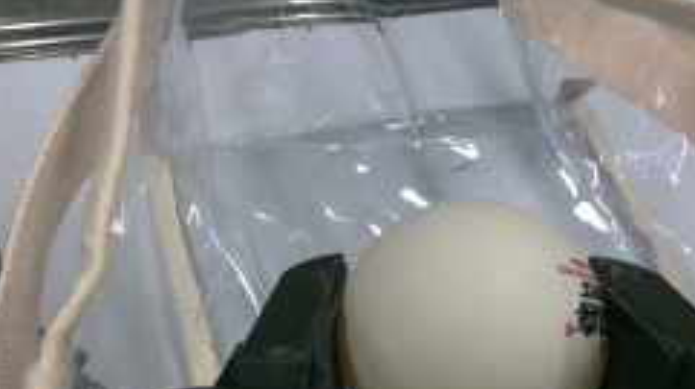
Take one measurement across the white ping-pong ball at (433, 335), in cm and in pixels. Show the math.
True span: about 3.7 cm
Edges: (341, 335), (604, 335)
Span in pixels = 604 - 341 = 263 px
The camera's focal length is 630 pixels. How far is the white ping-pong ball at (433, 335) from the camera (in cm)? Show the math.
Distance from the camera = focal length * true span / span in pixels = 630 * 3.7 / 263 = 8.9 cm
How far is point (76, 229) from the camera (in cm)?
28.1
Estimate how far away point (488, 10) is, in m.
0.395
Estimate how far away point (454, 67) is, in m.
0.368
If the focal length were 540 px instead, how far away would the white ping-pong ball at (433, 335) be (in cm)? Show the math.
Distance from the camera = focal length * true span / span in pixels = 540 * 3.7 / 263 = 7.6 cm
